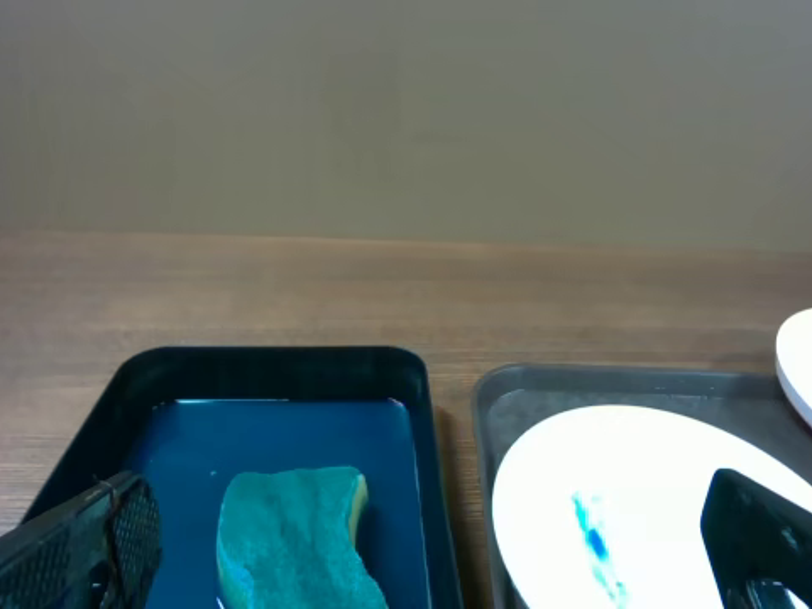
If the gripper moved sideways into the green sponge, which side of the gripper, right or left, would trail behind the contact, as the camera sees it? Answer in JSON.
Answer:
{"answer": "right"}
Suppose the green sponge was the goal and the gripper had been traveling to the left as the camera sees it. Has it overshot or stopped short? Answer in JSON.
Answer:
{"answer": "stopped short"}
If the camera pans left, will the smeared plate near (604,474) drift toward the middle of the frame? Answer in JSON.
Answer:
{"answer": "no"}
